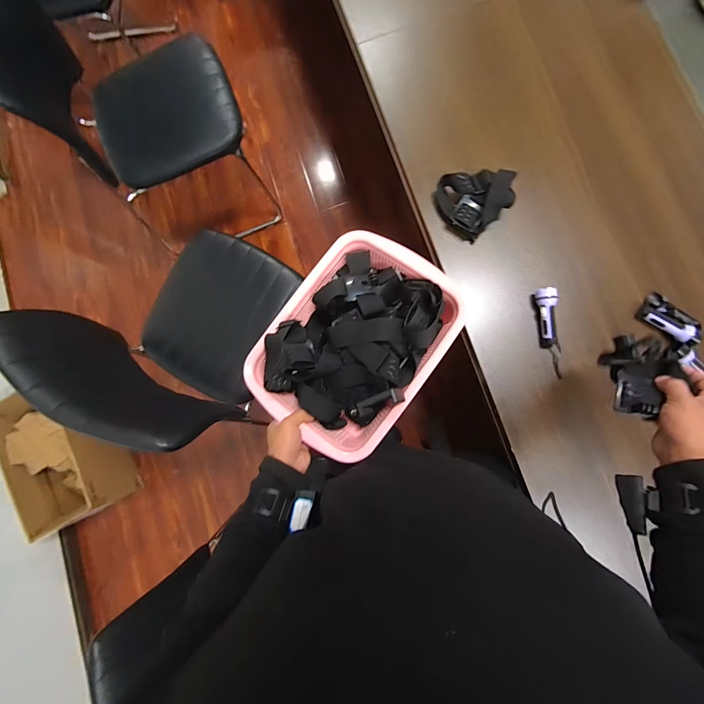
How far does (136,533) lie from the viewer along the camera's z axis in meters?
1.27

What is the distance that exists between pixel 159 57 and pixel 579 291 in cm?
133.8

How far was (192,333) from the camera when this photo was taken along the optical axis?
0.97 m

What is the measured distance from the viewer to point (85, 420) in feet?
1.98

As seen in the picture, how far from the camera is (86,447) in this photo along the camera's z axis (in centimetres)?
118.4

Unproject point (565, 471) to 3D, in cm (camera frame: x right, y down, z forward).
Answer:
(37.8, 21.2, 59.9)

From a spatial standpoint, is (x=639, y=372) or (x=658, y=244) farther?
(x=658, y=244)

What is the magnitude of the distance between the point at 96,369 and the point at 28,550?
1.23 metres

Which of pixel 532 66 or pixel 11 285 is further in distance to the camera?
pixel 11 285

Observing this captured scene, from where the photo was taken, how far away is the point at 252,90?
144.7 centimetres

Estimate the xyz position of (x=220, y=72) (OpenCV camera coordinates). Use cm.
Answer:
(-40.3, -86.0, 103.8)

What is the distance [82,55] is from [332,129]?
1092 mm

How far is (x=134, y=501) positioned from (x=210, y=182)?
129.6 centimetres

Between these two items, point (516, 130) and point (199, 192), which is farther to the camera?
point (199, 192)

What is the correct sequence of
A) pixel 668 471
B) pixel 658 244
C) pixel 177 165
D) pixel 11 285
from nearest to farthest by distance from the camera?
pixel 668 471 → pixel 658 244 → pixel 177 165 → pixel 11 285

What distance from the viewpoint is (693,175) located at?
2.133 feet

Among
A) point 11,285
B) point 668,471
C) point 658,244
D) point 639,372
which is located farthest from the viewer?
point 11,285

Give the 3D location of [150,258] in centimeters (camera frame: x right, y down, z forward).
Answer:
(-83.3, -38.7, 139.4)

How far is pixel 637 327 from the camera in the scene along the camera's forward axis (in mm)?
620

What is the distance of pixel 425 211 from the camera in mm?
686

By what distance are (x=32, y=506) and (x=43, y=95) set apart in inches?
47.51

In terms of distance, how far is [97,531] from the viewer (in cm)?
126.0

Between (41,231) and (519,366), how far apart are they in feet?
6.08
